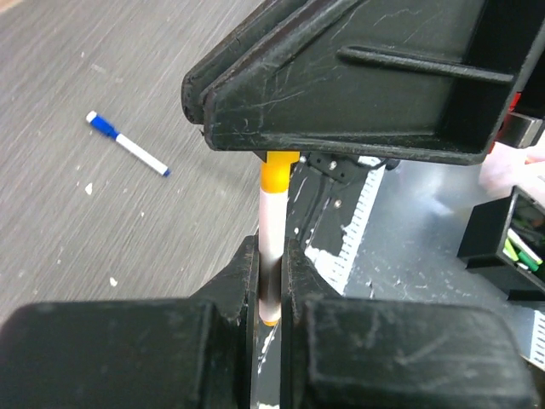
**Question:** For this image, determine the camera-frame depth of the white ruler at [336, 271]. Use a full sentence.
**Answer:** In camera coordinates, the white ruler at [336, 271] has a depth of 44.1 cm.

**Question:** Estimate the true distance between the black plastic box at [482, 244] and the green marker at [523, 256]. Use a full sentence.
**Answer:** The estimated distance from the green marker at [523, 256] to the black plastic box at [482, 244] is 11.8 cm.

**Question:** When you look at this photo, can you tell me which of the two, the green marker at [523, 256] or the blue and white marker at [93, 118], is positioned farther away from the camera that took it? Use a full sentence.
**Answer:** Of the green marker at [523, 256] and the blue and white marker at [93, 118], the more distant from the viewpoint is the green marker.

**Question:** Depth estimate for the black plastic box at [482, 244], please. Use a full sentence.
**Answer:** Relative to the camera, the black plastic box at [482, 244] sits at a depth of 47.6 cm.

